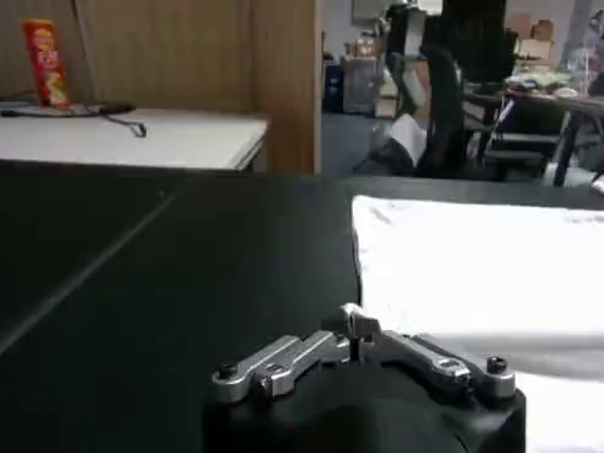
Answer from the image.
Question: what depth is the spot at pixel (127, 127) at
Use a full sentence.
Answer: From the lens, the spot at pixel (127, 127) is about 935 mm away.

Question: Work out how far the spot at pixel (101, 265) is from the camera's viewpoint. Use a full sentence.
Answer: Seen from the camera, the spot at pixel (101, 265) lies at a depth of 355 mm.

Question: Depth estimate for the spot at pixel (199, 399), please. Use a full sentence.
Answer: By my estimate, the spot at pixel (199, 399) is 224 mm from the camera.

Question: What's the z-distance of the spot at pixel (230, 208) from the camera? Use a full sentence.
Answer: The camera sees the spot at pixel (230, 208) at a depth of 478 mm.

Question: What distance is there between the spot at pixel (230, 208) and the spot at pixel (92, 195)? Use a full sentence.
Answer: The direct distance between the spot at pixel (230, 208) and the spot at pixel (92, 195) works out to 176 mm.

Question: Estimate the camera's range to the spot at pixel (92, 195). Use a full sentence.
Answer: Looking through the camera, the spot at pixel (92, 195) is about 512 mm away.

